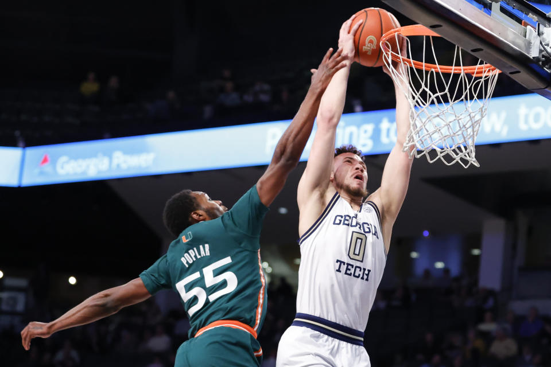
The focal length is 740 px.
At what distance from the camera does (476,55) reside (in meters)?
3.82

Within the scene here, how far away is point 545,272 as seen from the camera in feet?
51.9

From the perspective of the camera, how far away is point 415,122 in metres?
4.12

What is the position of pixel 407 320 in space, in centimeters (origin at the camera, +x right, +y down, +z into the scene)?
(248, 257, 1388)

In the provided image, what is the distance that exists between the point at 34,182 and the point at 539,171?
1045cm

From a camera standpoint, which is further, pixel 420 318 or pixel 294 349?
pixel 420 318

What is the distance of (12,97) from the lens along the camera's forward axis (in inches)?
826

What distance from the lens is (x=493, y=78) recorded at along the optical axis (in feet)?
14.7

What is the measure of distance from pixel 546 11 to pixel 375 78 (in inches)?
385

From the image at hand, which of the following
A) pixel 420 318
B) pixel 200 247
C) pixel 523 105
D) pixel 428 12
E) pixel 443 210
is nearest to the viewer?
pixel 428 12

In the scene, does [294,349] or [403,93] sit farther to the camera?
[403,93]

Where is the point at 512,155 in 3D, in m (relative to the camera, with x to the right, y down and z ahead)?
(4.14, -0.49, 12.94)

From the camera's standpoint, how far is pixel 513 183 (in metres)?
15.1

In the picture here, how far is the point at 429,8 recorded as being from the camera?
335cm

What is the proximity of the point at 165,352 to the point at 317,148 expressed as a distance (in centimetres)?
1128

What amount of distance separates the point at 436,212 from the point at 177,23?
964cm

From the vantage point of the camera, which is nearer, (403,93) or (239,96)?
(403,93)

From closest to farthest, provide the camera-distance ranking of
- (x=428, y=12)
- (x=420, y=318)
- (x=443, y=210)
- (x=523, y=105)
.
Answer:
(x=428, y=12)
(x=523, y=105)
(x=420, y=318)
(x=443, y=210)

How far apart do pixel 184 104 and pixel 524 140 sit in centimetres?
799

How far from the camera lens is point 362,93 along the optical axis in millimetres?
13672

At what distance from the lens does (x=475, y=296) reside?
13.9 metres

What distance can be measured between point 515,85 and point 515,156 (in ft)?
6.31

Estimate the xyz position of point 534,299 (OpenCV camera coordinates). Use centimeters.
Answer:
(543, 242, 1552)
